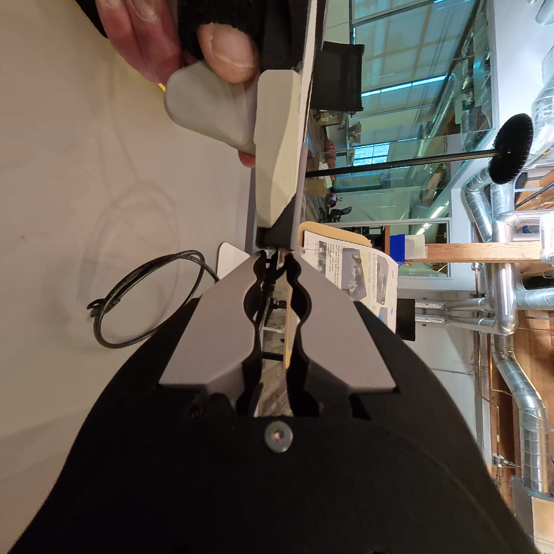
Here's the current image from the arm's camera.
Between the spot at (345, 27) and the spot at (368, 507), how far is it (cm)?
635.2 centimetres.
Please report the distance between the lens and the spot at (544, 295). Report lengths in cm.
218.5 centimetres.
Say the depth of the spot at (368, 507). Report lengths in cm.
4.1 centimetres.
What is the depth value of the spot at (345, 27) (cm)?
424.8 centimetres.
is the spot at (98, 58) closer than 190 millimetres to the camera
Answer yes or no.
No.
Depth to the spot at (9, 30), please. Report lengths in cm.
19.4 centimetres.
